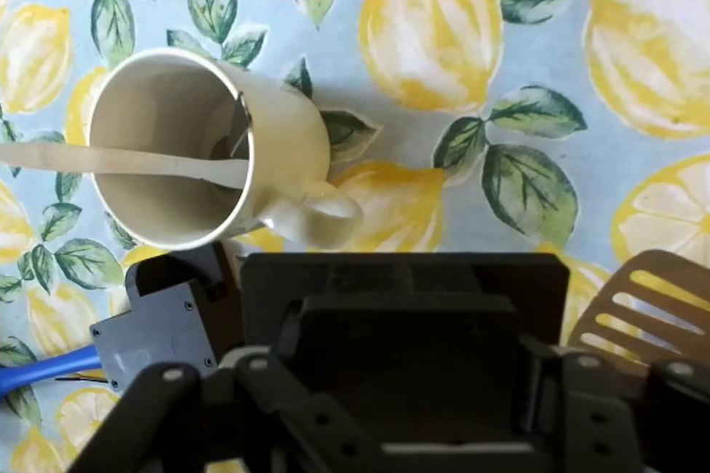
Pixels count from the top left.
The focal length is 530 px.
Operator: The pale handle @ [315, 222] width?
Robot: 4.1 centimeters.
